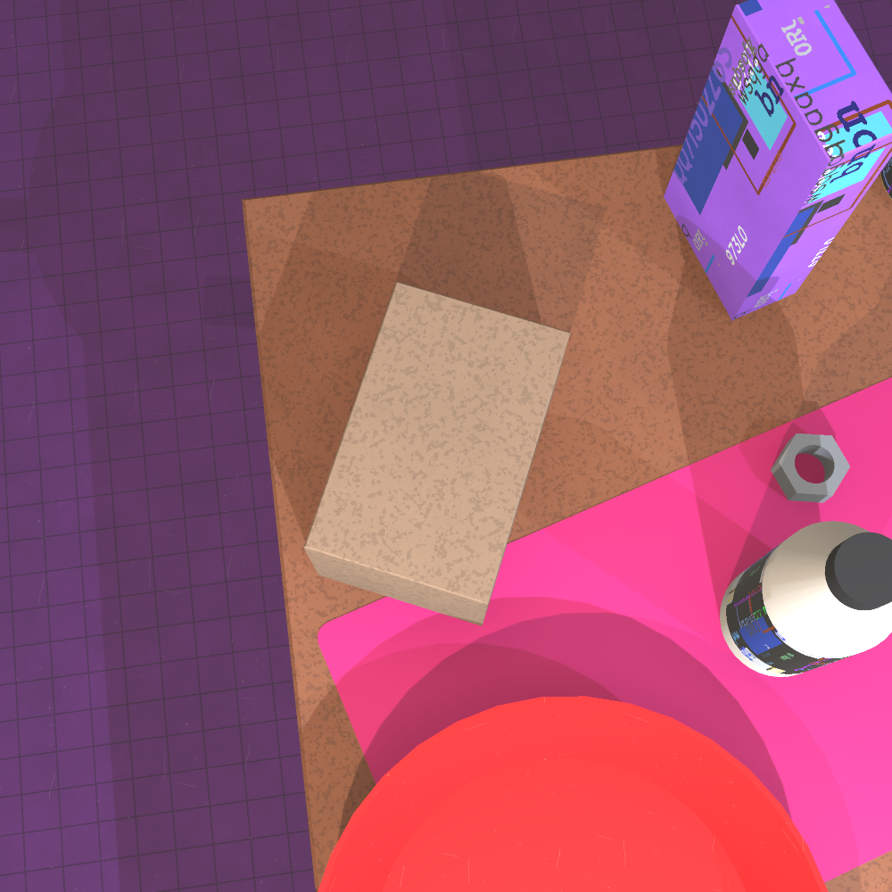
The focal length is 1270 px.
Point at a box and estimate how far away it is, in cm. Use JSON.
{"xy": [436, 453], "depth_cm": 59.7}
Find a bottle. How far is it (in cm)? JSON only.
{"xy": [811, 600], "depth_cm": 53.5}
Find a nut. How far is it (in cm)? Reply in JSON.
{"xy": [821, 451], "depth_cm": 66.7}
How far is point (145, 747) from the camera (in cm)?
138.5
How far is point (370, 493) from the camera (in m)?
0.592
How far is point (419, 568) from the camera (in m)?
0.583
